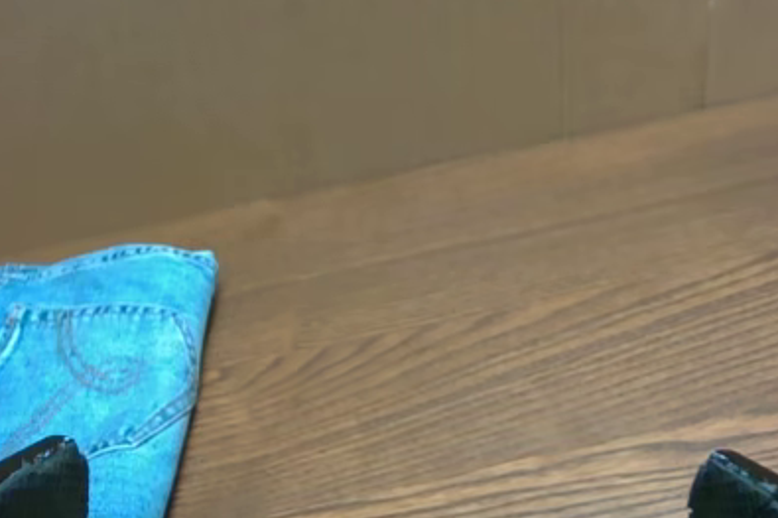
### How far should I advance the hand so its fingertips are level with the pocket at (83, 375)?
21.8 cm

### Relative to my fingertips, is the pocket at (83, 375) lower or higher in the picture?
higher

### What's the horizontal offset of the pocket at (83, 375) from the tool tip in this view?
17.3 cm left

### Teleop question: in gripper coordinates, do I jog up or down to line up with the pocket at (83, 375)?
down

